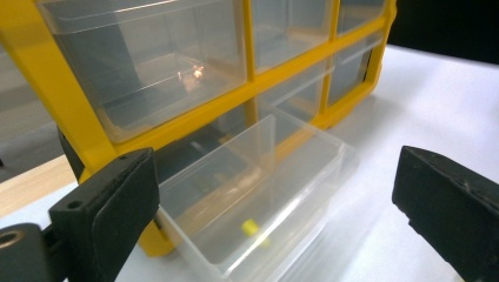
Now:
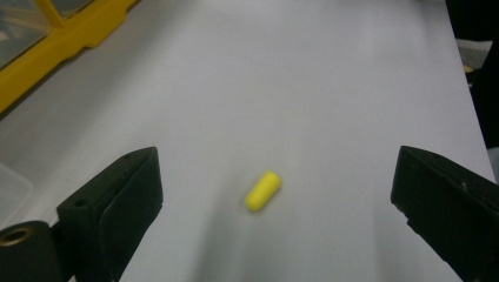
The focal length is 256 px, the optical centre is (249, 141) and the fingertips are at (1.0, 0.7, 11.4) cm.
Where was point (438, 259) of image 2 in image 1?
out of view
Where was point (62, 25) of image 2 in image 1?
[324, 112]
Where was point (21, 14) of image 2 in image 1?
[307, 104]
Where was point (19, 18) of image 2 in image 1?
[304, 106]
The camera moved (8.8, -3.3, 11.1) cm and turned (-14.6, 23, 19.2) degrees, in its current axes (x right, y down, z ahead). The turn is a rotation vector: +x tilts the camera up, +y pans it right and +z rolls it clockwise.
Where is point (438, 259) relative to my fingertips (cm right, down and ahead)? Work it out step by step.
Same point in image 1: out of view, so can't triangulate
Depth ≈ 14.0 cm
Right of the camera = (x − centre x) × depth / focal length = (438 − 249) × 14.0 / 256 = 10.3 cm
Down from the camera = (y − centre y) × depth / focal length = (259 − 141) × 14.0 / 256 = 6.5 cm
From the fingertips = (right, down, depth) − fingertips = (10.3, 6.5, 14.0) − (1.0, 0.7, 11.4) = (9.3, 5.8, 2.6) cm
Between the fingers? no
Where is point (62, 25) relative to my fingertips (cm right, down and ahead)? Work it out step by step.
Same point in image 1: (324, 112)
Lens distortion: small
Corrected for the turn = (324, 112) rotated by (14.6, -23, -19.2) degrees = (196, 37)
Parallax in x = 196 − 62 = 134 px
Pixels from centre = 196 − 249 = -53 px
Depth = (focal length × move right − pixels from centre × move ahead) / parallax = (256 × 8.8 − (-53) × 11.1) / 134 = (2252.8 − (-588.3)) / 134 = 2841.1 / 134 = 21.2 cm
Right of the camera = (x − centre x) × depth / focal length = (62 − 249) × 21.2 / 256 = -15.5 cm
Down from the camera = (y − centre y) × depth / focal length = (25 − 141) × 21.2 / 256 = -9.6 cm
From the fingertips = (right, down, depth) − fingertips = (-15.5, -9.6, 21.2) − (1.0, 0.7, 11.4) = (-16.5, -10.3, 9.8) cm
Between the fingers? no
